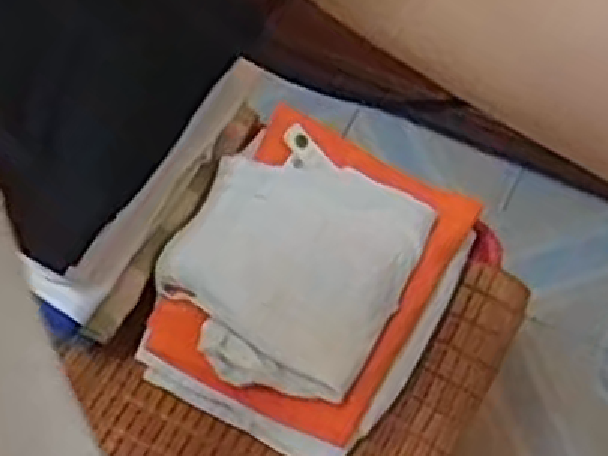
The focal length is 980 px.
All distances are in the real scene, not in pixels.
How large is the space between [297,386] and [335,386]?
35 millimetres

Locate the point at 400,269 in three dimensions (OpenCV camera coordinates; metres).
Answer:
(0.091, 0.039, 0.943)

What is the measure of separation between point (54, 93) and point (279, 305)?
285mm

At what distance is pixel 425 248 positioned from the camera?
3.128 ft

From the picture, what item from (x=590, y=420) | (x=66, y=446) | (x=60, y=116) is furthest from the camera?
(x=590, y=420)

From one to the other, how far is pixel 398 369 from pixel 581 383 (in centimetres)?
69.6

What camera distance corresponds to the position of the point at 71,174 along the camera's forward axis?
0.898 m

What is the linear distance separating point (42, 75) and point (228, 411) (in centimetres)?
35.5

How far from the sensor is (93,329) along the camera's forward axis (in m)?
0.916

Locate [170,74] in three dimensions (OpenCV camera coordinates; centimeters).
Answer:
(-12.3, -14.1, 90.0)

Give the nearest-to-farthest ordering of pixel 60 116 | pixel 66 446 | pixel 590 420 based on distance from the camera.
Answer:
pixel 66 446
pixel 60 116
pixel 590 420

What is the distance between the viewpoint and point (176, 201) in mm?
946

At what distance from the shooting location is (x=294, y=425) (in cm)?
91.1

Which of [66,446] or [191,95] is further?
[191,95]

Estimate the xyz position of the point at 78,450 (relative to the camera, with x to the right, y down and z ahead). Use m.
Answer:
(-0.140, 0.139, 0.605)

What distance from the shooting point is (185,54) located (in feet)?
2.921

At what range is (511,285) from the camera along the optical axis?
1044 millimetres

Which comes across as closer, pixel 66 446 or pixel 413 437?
pixel 66 446

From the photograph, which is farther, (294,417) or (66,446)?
(294,417)

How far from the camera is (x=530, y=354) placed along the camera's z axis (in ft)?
5.054

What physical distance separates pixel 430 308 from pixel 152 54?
364 millimetres

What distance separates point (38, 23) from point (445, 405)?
1.722 ft

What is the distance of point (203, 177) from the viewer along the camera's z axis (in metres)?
0.954
